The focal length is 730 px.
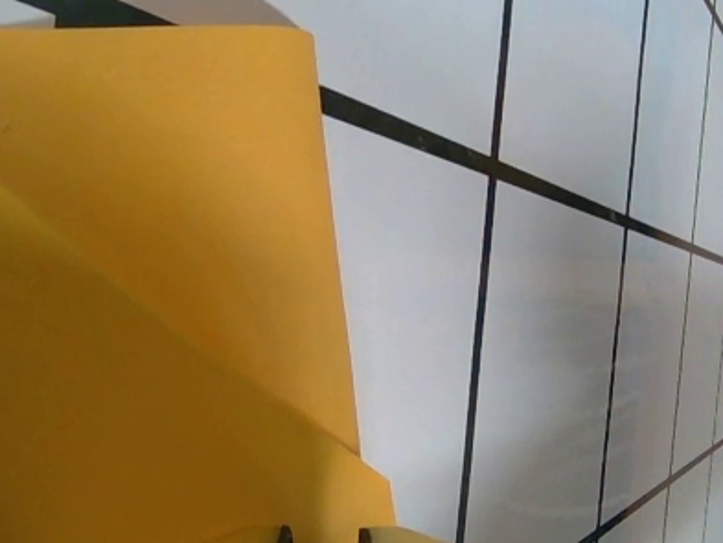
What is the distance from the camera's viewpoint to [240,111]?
88mm

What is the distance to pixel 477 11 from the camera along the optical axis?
0.474ft

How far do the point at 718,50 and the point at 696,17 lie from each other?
4.6 cm

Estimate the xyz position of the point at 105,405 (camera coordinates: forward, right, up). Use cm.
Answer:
(7.3, -2.7, -1.4)

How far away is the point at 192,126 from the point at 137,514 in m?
0.04

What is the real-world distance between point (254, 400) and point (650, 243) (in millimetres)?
208

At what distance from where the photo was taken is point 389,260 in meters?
0.12

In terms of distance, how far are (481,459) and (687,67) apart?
0.20 m

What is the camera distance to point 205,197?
0.09 metres

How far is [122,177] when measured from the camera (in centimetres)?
7.5

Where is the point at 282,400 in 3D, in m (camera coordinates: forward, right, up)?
(0.097, -0.011, -0.017)

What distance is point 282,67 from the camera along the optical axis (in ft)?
0.31

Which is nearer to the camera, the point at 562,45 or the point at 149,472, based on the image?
the point at 149,472

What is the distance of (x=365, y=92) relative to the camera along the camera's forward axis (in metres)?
0.12

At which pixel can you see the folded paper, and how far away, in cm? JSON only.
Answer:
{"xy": [98, 326], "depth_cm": 7.2}

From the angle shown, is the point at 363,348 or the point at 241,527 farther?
the point at 363,348

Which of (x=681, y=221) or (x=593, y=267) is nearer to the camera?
(x=593, y=267)

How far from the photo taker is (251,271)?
91 millimetres
